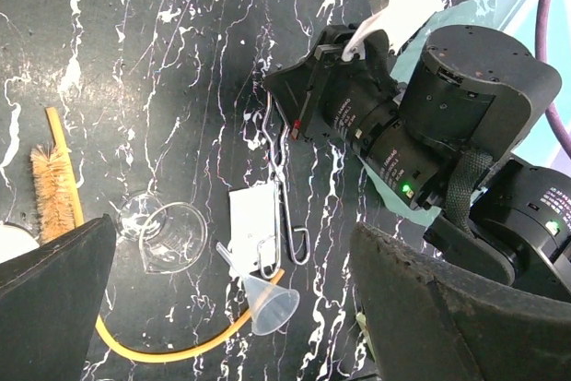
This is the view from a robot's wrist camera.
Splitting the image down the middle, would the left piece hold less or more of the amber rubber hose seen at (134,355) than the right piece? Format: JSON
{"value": "more"}
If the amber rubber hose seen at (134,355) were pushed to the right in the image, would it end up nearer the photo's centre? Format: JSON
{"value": "yes"}
